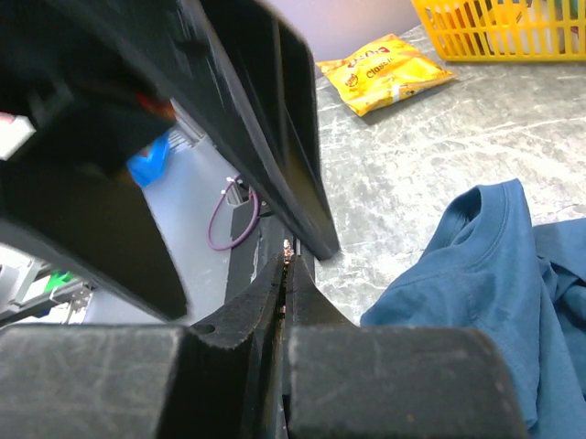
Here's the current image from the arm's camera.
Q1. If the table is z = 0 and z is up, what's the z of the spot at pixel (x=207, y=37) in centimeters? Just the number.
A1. 35

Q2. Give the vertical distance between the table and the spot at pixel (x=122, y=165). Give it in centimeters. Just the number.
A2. 32

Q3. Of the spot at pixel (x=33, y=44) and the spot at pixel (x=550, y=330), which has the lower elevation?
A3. spot at pixel (x=550, y=330)

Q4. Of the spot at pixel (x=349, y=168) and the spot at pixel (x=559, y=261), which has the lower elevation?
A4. spot at pixel (x=349, y=168)

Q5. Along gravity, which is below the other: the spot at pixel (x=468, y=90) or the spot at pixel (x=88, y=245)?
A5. spot at pixel (x=468, y=90)

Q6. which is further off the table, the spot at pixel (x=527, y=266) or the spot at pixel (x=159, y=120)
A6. spot at pixel (x=159, y=120)

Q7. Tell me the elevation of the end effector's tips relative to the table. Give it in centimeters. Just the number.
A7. 27

